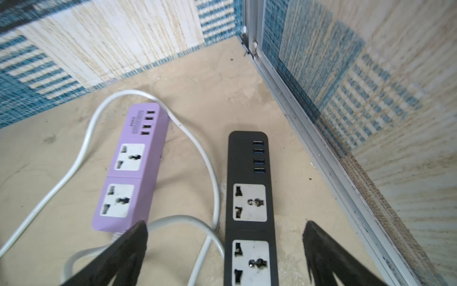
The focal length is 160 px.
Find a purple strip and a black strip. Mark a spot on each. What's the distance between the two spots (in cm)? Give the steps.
Purple strip: pixel (130, 168), depth ≈ 20.1 cm
Black strip: pixel (250, 198), depth ≈ 17.1 cm
Gap across the image ≈ 14.7 cm
Depth gap = 20.1 - 17.1 = 3.0 cm
Total distance = √(gap across the image² + depth gap²) = √(14.7² + 3.0²) = 15.0 cm
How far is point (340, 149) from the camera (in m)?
0.238
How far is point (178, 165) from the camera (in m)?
0.228
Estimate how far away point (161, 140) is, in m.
0.237
